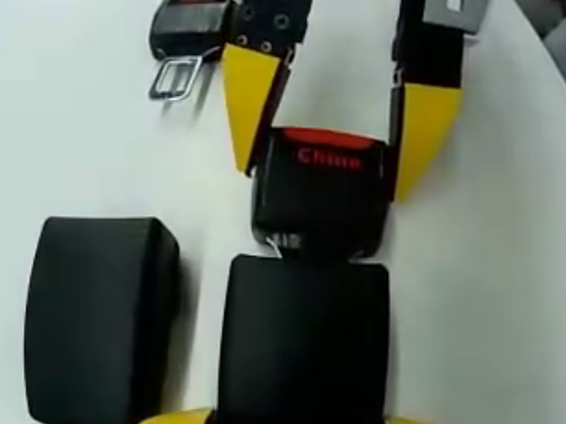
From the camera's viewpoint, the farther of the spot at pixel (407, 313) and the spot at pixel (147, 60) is the spot at pixel (147, 60).
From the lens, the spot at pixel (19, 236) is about 16.2 cm away.
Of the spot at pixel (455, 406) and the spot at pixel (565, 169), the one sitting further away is the spot at pixel (565, 169).
